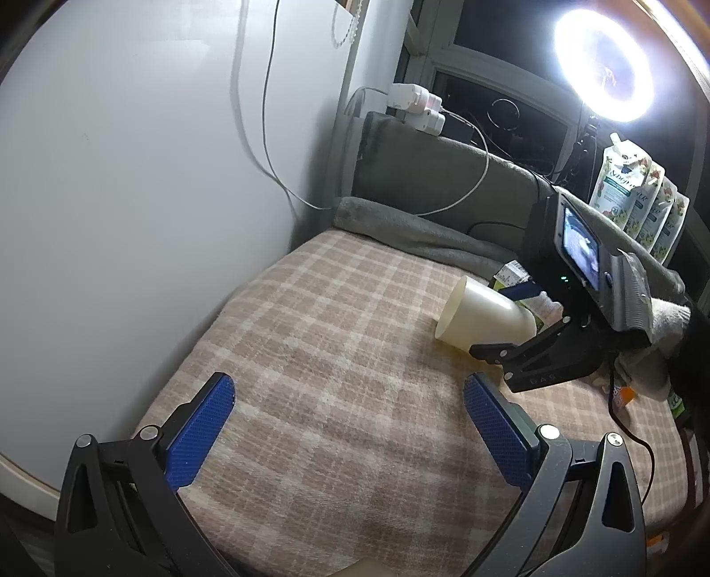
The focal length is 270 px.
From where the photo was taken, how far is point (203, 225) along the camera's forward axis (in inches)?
9.85

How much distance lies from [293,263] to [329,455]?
0.244 meters

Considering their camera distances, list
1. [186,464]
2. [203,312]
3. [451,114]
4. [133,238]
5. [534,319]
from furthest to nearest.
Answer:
[451,114]
[203,312]
[534,319]
[133,238]
[186,464]

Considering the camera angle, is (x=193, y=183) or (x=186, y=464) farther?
(x=193, y=183)

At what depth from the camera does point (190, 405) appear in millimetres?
78

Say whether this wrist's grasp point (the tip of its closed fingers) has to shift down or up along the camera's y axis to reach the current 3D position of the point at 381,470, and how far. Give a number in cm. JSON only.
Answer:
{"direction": "down", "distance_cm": 8.9}

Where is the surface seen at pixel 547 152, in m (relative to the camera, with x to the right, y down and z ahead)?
(0.877, -0.635, 0.846)

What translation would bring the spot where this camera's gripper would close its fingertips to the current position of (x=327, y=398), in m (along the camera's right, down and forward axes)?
(-0.017, 0.047, 0.076)

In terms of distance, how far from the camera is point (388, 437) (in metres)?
0.186

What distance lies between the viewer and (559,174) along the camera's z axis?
872mm

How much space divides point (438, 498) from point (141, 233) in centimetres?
31.2

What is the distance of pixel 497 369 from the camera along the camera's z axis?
0.867 ft

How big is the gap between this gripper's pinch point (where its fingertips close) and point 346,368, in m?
0.106

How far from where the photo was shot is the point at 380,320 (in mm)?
293

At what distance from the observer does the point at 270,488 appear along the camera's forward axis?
0.140m

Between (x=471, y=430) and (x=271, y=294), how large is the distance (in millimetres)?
246

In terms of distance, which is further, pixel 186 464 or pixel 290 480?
pixel 290 480

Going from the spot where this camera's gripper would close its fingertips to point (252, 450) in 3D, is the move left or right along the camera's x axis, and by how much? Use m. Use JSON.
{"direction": "left", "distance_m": 0.066}

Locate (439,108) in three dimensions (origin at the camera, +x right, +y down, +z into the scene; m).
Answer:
(0.149, -0.310, 0.360)

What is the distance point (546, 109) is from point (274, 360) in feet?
4.313

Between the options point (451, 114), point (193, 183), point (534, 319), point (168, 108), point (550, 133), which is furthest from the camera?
point (550, 133)

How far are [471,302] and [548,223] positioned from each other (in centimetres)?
12.0

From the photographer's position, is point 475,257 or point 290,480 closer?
point 290,480

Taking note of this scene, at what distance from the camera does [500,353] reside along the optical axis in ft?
0.682

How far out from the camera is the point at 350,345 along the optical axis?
25.6cm

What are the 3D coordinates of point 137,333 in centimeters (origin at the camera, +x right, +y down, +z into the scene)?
(-20.4, 3.7, 20.3)

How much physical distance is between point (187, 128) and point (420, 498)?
345 mm
